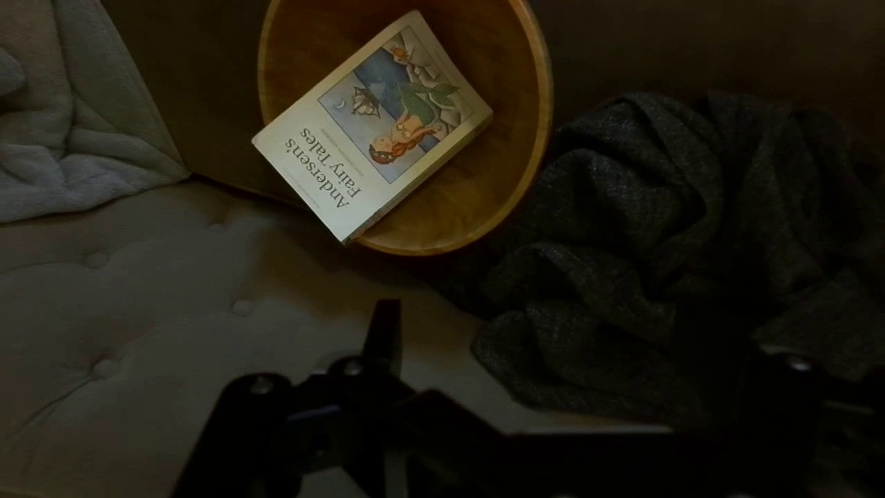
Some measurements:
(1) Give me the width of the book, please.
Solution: 13 cm
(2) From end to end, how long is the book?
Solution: 19 cm
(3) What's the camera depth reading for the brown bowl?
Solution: 48 cm
